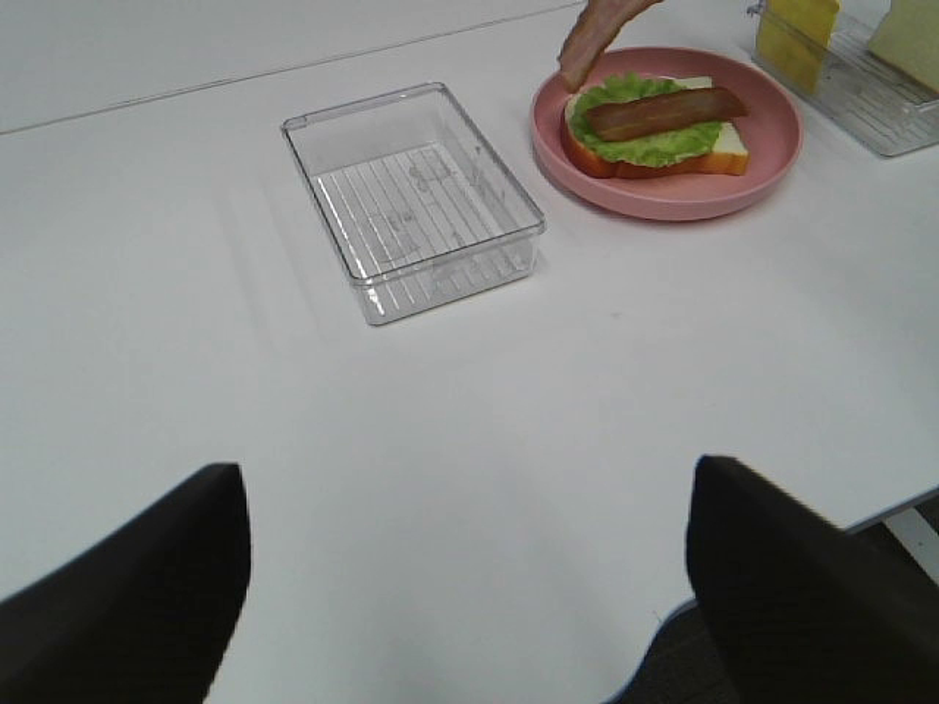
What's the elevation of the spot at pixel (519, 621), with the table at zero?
0.0 centimetres
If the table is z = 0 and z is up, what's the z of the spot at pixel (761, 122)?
1.6 centimetres
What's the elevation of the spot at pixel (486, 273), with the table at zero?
1.5 centimetres
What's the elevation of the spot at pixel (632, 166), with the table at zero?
2.1 centimetres
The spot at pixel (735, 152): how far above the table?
2.3 centimetres
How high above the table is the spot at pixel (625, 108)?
3.7 centimetres
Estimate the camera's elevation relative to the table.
35.8 centimetres
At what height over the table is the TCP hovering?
24.7 centimetres
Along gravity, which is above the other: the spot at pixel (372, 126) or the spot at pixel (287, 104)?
The spot at pixel (372, 126)
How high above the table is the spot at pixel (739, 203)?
1.7 centimetres
